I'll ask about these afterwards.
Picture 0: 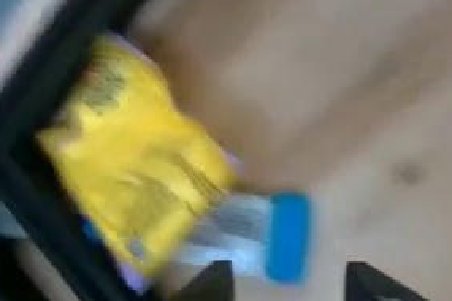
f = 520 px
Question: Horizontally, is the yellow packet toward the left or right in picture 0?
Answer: Left.

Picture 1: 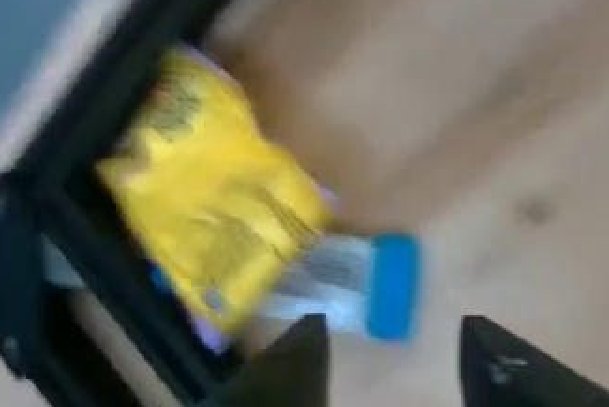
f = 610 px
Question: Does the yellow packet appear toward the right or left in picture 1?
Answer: Left.

